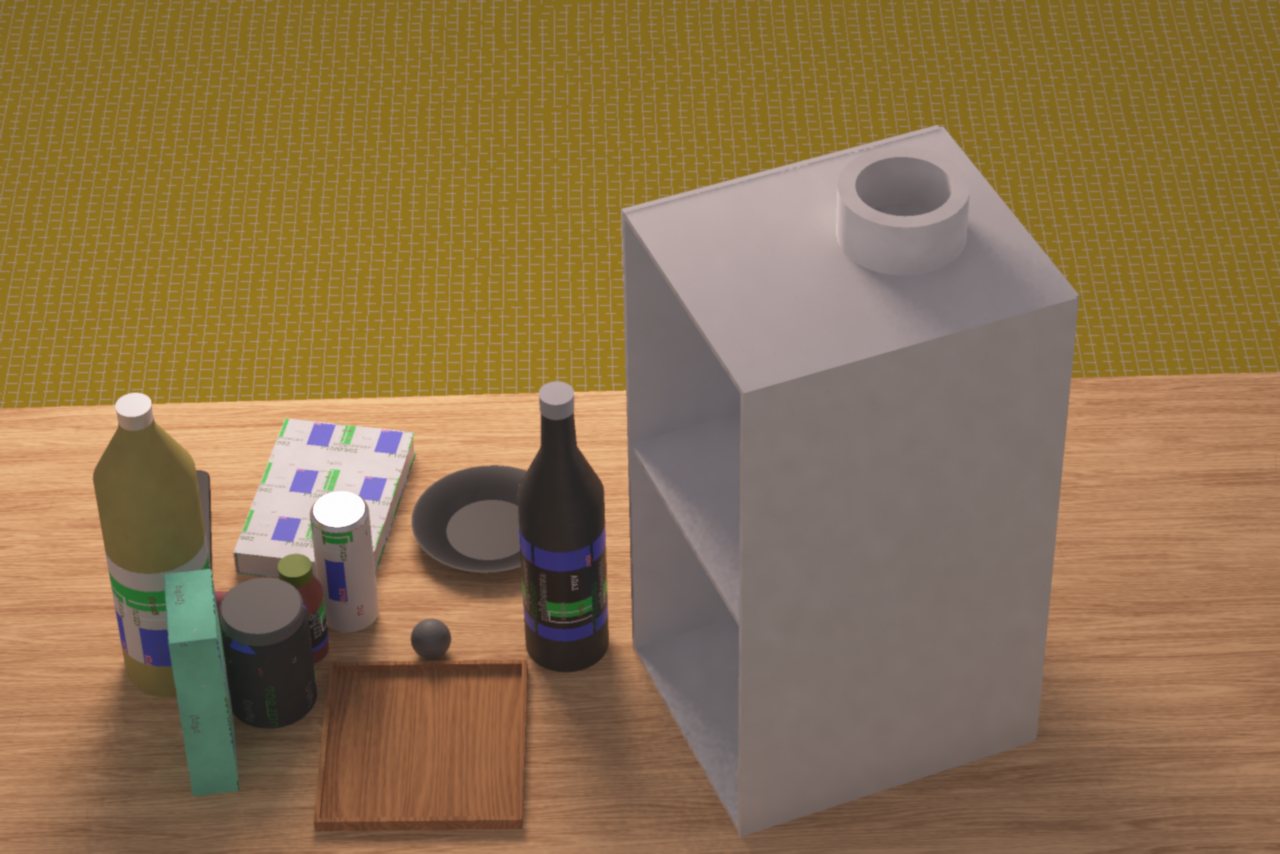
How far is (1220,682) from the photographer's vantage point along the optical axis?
2.925 metres

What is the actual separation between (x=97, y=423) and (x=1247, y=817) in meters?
1.175

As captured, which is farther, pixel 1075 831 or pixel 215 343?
pixel 215 343

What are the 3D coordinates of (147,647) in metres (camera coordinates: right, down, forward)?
(-0.434, 0.195, 2.891)

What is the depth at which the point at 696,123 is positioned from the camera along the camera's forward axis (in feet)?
15.736

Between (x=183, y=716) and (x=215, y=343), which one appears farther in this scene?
(x=215, y=343)

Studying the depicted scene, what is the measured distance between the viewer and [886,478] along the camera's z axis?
101.73 inches

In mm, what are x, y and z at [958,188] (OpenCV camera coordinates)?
(249, -187, 2566)

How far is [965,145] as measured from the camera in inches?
186.88

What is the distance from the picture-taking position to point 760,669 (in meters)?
2.670

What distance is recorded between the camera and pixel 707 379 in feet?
9.124

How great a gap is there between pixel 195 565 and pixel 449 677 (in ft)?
0.841

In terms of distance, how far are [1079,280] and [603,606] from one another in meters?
1.753

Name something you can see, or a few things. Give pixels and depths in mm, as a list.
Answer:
- can (345, 560): 2922 mm
- plate (471, 519): 3091 mm

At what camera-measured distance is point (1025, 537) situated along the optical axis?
2696 millimetres

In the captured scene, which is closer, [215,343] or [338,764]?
[338,764]

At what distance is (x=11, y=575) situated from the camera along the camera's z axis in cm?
305.1

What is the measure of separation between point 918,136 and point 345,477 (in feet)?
2.334
